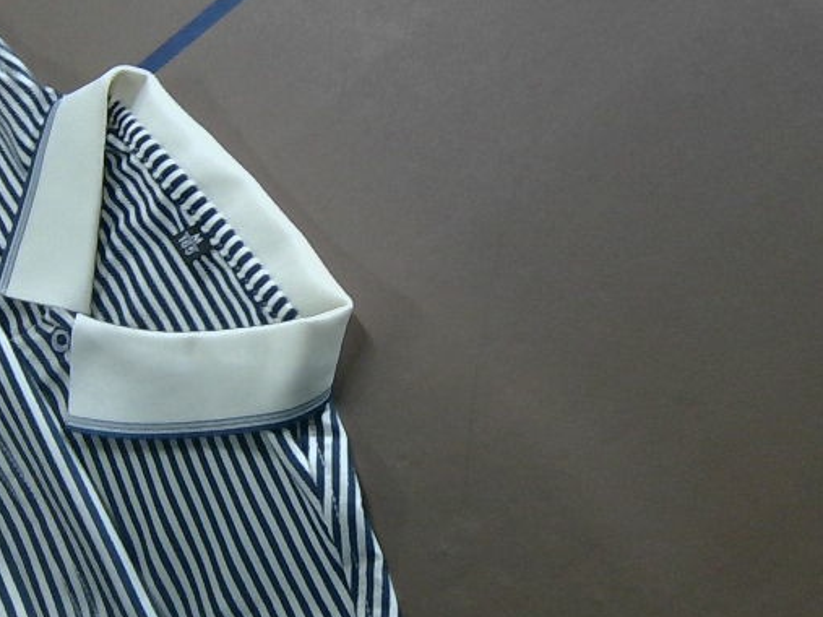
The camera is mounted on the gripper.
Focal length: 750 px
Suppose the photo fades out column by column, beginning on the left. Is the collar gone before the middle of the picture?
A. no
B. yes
B
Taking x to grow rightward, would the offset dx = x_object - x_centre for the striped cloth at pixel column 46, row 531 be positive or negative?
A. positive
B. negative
B
